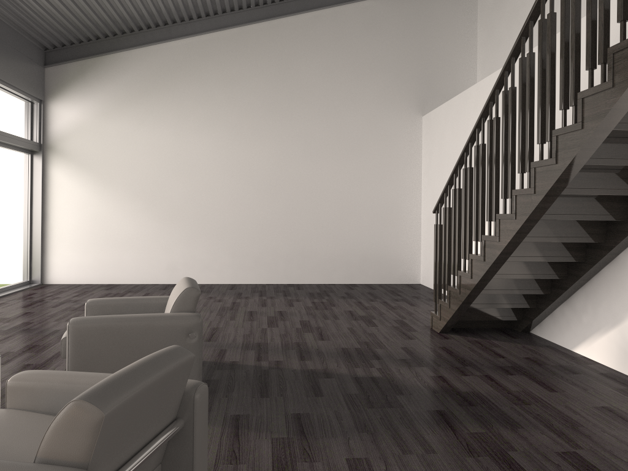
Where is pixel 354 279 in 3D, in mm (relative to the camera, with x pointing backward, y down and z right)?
(-9632, 1150, 712)

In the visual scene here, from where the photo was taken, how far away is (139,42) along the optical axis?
9281 mm

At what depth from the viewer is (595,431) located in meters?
3.09

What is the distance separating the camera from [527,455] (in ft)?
9.06

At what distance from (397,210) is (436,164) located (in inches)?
46.7

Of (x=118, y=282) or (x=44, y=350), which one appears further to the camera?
(x=118, y=282)

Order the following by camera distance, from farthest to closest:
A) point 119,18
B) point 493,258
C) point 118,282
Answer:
point 118,282 > point 119,18 > point 493,258

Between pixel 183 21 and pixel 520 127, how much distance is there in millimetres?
7143

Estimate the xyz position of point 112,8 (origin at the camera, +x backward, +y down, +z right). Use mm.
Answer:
(-8126, -3074, -3012)

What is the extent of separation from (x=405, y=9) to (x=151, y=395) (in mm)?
9285

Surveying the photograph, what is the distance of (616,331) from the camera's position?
14.3 feet

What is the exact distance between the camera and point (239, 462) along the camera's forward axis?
8.69ft

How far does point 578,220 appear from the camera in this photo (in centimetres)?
429

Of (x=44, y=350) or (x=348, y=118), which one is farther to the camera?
(x=348, y=118)

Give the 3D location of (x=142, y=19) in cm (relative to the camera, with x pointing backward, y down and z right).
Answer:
(-885, -317, -279)

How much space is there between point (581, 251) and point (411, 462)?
9.04 ft

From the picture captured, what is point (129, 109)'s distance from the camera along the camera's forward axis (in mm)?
9279

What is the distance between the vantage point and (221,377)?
4.03 meters

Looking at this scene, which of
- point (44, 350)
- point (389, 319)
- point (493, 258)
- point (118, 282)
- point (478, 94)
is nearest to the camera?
point (493, 258)

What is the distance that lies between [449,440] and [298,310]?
13.3 ft

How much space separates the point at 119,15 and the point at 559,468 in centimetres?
841

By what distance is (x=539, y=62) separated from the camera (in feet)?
11.9

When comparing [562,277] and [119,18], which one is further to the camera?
[119,18]
